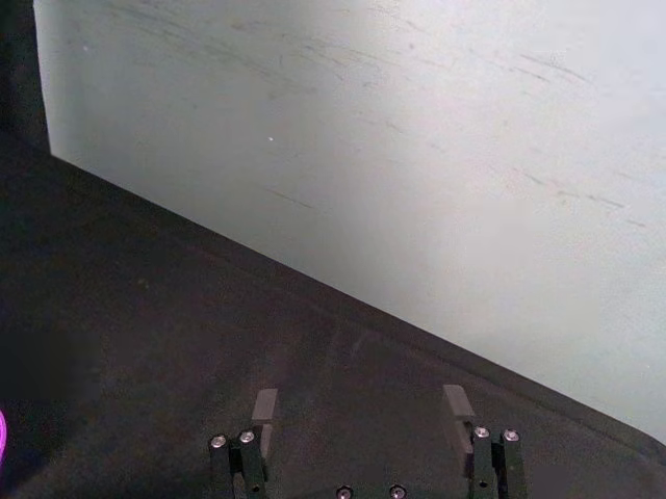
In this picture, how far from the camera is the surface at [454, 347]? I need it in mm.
The depth is 393 mm.
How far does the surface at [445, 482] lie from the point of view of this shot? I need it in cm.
Depth: 26.7 cm.
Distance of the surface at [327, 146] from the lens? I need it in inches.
Maybe 26.5 in.
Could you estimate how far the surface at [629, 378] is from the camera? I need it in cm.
Depth: 65.5 cm.
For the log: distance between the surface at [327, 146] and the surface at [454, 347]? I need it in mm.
They're about 406 mm apart.
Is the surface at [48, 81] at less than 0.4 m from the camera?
No
